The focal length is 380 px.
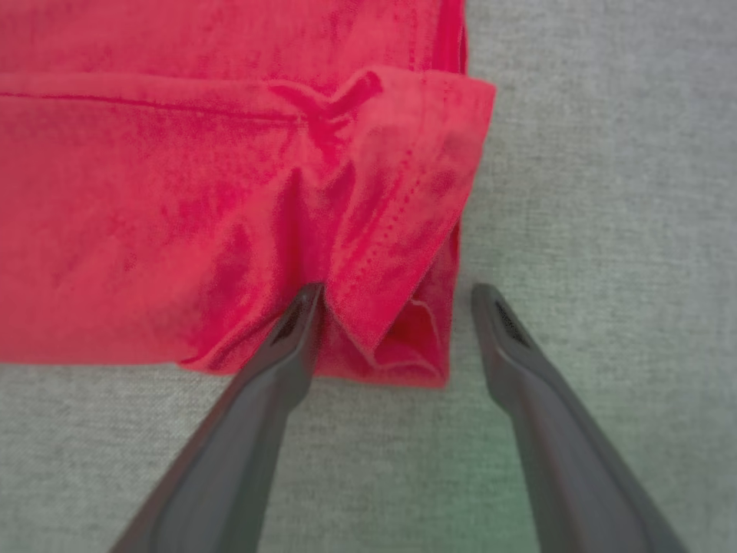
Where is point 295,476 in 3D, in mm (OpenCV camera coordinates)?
(-19, 52, 99)

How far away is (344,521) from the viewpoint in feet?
0.33

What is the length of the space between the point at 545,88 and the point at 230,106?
86 mm

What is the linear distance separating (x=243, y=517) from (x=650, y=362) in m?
0.11

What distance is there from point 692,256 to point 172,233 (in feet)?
0.47

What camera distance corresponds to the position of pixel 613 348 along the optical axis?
0.326 ft

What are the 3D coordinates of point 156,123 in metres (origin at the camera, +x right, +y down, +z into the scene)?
(-0.053, -0.039, 0.097)

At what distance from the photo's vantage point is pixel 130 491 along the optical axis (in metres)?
0.10

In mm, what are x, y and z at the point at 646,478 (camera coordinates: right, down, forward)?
(78, 57, 99)

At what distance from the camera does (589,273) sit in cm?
10.0

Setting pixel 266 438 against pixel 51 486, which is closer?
pixel 266 438

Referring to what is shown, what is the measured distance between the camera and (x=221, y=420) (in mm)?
69

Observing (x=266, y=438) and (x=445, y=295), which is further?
(x=445, y=295)

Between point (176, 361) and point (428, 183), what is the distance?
2.99 inches

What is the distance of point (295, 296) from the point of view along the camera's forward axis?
0.10 m

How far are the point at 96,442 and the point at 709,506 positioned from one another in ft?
0.56

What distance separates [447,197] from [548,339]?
4.9cm

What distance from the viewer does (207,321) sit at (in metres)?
0.10

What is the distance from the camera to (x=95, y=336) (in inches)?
3.74

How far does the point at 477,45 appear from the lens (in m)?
0.10

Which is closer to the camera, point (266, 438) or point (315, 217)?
point (266, 438)
